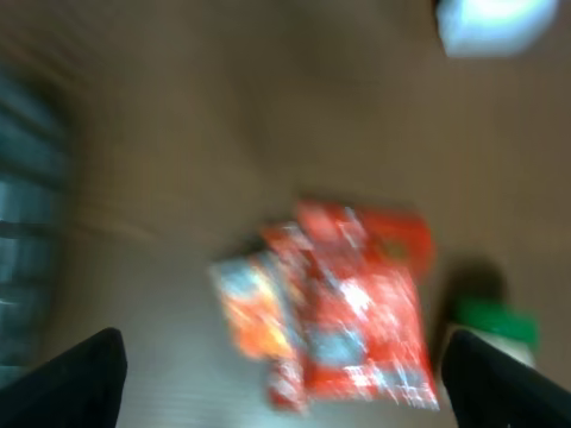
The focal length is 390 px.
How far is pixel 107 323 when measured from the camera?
33.2cm

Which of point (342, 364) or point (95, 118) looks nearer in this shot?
point (342, 364)

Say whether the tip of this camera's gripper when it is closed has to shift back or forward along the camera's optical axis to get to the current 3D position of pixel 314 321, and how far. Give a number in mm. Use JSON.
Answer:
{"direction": "forward", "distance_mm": 210}

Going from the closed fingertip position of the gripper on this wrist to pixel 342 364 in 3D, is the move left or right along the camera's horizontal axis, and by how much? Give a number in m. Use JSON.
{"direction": "right", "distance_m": 0.047}

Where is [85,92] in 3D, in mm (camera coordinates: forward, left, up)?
(341, 179, 109)

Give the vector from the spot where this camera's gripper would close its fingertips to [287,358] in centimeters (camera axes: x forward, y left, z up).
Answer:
(22.0, -0.3, -8.4)

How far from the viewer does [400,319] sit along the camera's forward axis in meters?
0.312

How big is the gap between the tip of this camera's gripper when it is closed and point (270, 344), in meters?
0.232

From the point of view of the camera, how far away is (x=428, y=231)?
0.359m

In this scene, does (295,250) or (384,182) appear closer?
(295,250)

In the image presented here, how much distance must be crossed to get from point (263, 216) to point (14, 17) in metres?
0.285

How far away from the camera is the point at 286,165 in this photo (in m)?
0.354

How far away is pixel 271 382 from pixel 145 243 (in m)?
0.166

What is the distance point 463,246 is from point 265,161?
7.98 inches

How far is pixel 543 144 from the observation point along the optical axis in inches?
14.99

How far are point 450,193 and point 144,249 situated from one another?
287 mm

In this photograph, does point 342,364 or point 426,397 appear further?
point 426,397

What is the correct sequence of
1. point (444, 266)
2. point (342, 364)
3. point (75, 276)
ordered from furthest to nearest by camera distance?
point (444, 266)
point (75, 276)
point (342, 364)

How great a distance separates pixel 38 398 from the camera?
0.064 meters

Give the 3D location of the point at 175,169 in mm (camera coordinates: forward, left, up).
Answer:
(344, 99, 40)

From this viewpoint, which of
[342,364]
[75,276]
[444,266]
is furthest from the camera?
[444,266]

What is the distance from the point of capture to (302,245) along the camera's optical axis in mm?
326

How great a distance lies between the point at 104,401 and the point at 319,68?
0.336m

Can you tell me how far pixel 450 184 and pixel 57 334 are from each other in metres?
0.379

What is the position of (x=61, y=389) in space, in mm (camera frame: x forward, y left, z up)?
(70, 42, -32)

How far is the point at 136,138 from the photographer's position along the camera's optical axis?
0.343m

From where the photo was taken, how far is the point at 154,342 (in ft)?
1.098
